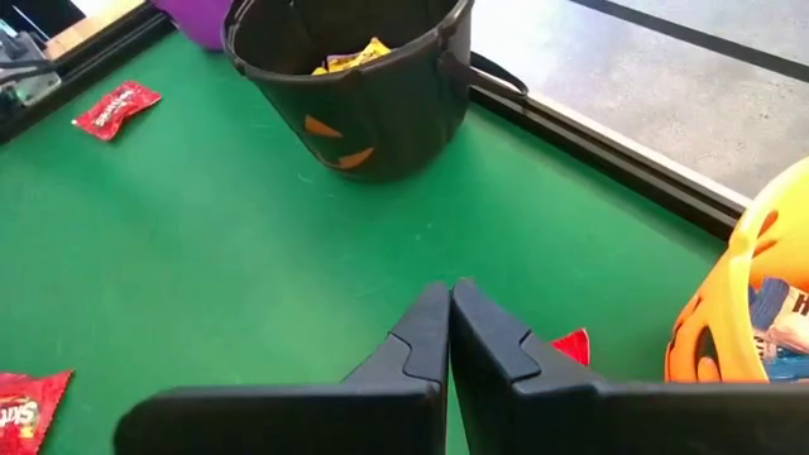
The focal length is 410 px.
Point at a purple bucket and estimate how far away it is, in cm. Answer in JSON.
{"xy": [192, 19], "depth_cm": 45.5}
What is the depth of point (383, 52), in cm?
32.9
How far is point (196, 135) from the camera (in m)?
0.445
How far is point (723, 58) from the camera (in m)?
1.435
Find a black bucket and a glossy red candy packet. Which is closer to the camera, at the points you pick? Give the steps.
Black bucket: at (374, 114), depth ≈ 27.1 cm
Glossy red candy packet: at (130, 99), depth ≈ 48.9 cm
Depths: 27.1 < 48.9
Closer to the camera: black bucket
